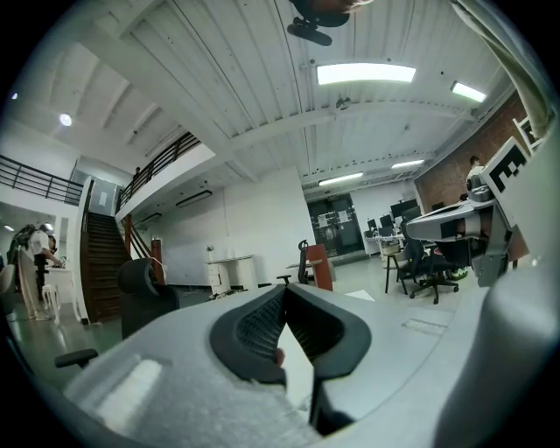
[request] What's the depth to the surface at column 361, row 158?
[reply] 304cm
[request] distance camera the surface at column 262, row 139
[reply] 180cm
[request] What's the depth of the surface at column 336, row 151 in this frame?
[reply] 269cm
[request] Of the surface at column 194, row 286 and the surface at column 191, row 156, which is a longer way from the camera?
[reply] The surface at column 194, row 286
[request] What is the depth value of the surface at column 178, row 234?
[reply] 331cm
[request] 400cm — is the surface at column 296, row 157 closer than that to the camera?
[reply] Yep
